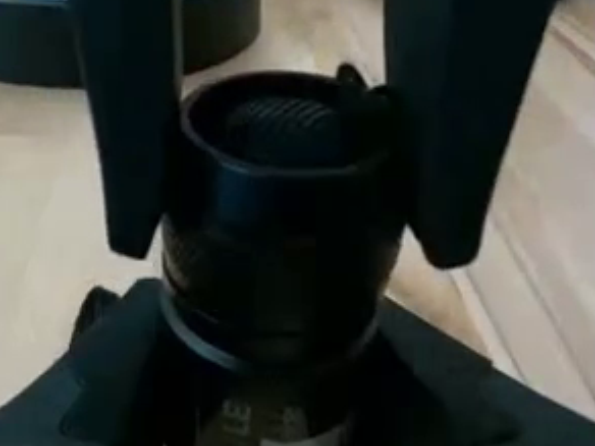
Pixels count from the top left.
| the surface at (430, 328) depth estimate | 9 cm |
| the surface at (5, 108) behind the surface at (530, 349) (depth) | 7 cm |
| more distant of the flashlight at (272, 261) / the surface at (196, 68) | The surface at (196, 68) |
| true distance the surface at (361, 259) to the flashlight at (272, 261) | 1 cm |
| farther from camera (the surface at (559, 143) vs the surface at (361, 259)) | The surface at (559, 143) |
